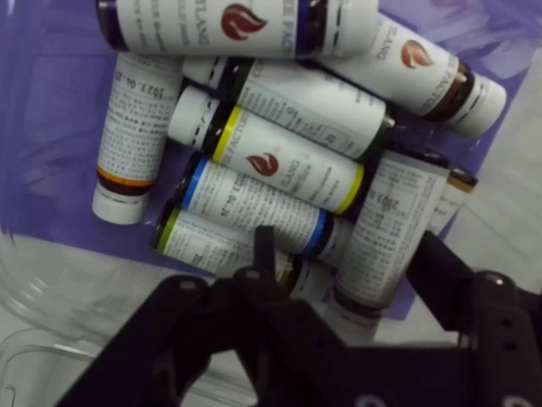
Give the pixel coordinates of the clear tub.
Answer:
(69,282)

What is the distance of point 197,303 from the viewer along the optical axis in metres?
0.110

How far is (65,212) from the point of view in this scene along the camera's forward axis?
0.194 metres

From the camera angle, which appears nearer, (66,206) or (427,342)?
(66,206)

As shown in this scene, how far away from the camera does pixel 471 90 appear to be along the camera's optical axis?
0.146 m

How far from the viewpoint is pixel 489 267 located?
0.674 feet

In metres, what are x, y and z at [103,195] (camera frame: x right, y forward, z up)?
(-0.068, 0.167, 0.003)

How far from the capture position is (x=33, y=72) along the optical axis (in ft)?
0.550

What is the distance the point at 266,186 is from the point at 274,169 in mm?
13

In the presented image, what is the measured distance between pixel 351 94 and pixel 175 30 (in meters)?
0.062

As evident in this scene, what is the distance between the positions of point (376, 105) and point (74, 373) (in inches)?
8.70

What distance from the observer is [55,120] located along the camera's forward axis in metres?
0.176

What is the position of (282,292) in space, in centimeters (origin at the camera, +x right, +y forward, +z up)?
(0.3, 11.4, -2.5)

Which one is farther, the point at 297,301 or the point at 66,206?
the point at 66,206

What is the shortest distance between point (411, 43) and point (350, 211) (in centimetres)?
6.6

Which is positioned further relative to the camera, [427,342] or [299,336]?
[427,342]

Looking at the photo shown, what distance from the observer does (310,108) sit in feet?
0.468

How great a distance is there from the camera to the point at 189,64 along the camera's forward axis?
14.0 centimetres
